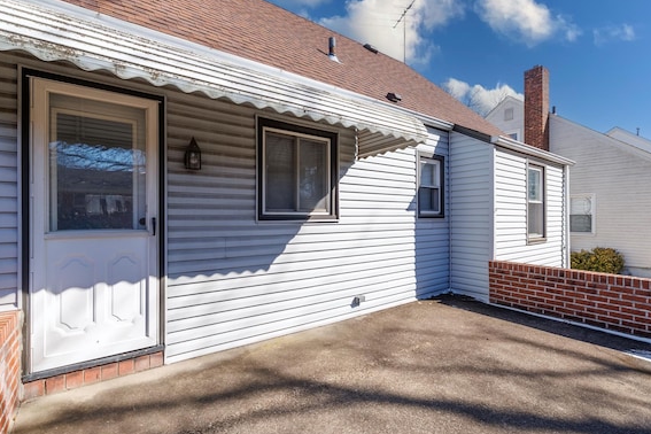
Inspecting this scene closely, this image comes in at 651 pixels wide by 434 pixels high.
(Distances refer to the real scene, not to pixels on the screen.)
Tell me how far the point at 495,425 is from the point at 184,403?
2593 mm

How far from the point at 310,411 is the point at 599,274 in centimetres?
453

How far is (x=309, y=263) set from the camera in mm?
4694

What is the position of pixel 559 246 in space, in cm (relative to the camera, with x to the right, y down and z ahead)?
(632, 79, 816)

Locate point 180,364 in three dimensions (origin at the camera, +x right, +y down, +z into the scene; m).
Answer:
(-1.59, 1.63, 3.58)

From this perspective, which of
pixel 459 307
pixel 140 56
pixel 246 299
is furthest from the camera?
pixel 459 307

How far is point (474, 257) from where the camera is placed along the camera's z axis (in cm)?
627

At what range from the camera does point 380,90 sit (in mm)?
6641

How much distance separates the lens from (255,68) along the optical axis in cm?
439

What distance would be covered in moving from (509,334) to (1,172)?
5807 mm

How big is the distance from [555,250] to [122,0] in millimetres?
10103

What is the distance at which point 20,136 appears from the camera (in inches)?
112

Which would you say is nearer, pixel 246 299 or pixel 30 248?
pixel 30 248

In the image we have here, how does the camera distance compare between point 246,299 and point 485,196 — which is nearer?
point 246,299

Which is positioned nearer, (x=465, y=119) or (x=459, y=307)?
(x=459, y=307)

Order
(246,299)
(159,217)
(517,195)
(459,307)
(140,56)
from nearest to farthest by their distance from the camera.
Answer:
(140,56)
(159,217)
(246,299)
(459,307)
(517,195)

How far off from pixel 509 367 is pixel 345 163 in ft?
11.5

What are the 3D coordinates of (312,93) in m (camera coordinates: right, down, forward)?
(-0.14, -1.44, 3.70)

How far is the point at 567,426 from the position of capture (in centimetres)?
234

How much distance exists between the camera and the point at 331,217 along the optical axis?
4.91m

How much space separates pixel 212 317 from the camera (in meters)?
3.88

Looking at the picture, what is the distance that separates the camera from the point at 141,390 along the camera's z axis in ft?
9.92

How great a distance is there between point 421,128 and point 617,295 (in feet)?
11.9
